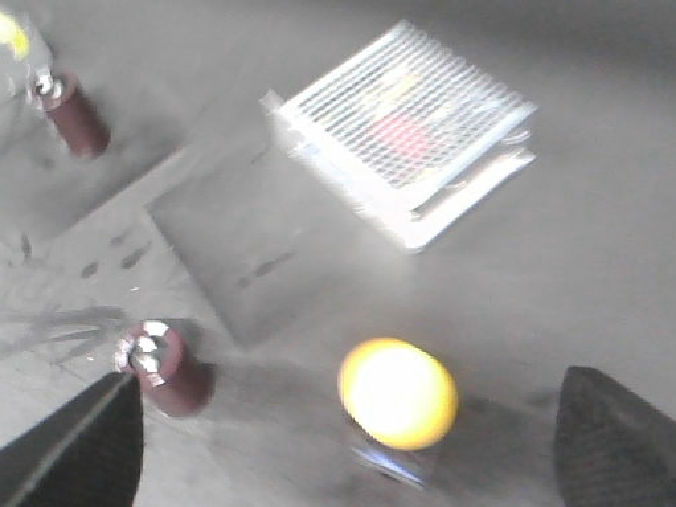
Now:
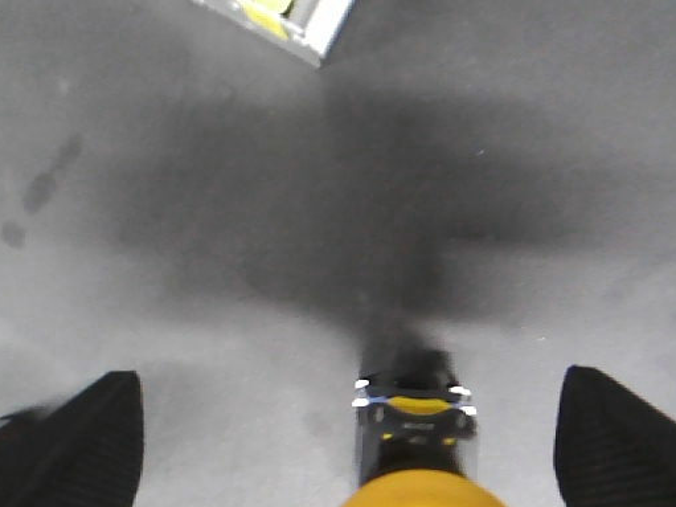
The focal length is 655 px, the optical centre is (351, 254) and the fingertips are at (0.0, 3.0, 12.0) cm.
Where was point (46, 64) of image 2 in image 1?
[292, 222]
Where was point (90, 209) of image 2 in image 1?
[284, 282]
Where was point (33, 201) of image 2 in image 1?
[260, 272]
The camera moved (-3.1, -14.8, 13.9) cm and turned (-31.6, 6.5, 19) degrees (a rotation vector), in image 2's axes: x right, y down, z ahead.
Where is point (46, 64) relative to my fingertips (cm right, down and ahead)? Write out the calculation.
Match in image 1: (292, 222)
Lens distortion: small
Corrected for the turn = (292, 222) rotated by (31.6, -6.5, -19) degrees = (118, -148)
Disparity in y = -148 - 64 = -212 px
Pixels from centre = -148 - 254 = -402 px
Depth = (focal length * move down - pixels from centre * move ahead) / disparity = (655 * (-14.8) - (-402) * 13.9) / (-212) = (-9694 - (-5587.8)) / (-212) = -4106.2 / (-212) = 19.4 cm
Right of the camera = (x - centre x) * depth / focal length = (46 - 351) * 19.4 / 655 = -9.0 cm
Down from the camera = (y - centre y) * depth / focal length = (64 - 254) * 19.4 / 655 = -5.6 cm
Offset = (right, down, depth) - fingertips = (-9.0, -5.6, 19.4) - (0.0, 3.0, 12.0) = (-9.0, -8.6, 7.4) cm
If I closed now, would that point be between the fingertips? no
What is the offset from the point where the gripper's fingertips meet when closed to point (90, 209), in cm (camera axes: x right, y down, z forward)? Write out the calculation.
Match in image 1: (284, 282)
Lens distortion: small
Corrected for the turn = (284, 282) rotated by (31.6, -6.5, -19) degrees = (141, -68)
Disparity in y = -68 - 209 = -277 px
Pixels from centre = -68 - 254 = -322 px
Depth = (focal length * move down - pixels from centre * move ahead) / disparity = (655 * (-14.8) - (-322) * 13.9) / (-277) = (-9694 - (-4475.8)) / (-277) = -5218.2 / (-277) = 18.8 cm
Right of the camera = (x - centre x) * depth / focal length = (90 - 351) * 18.8 / 655 = -7.5 cm
Down from the camera = (y - centre y) * depth / focal length = (209 - 254) * 18.8 / 655 = -1.3 cm
Offset = (right, down, depth) - fingertips = (-7.5, -1.3, 18.8) - (0.0, 3.0, 12.0) = (-7.5, -4.3, 6.8) cm
If I closed now, would that point be between the fingertips? no
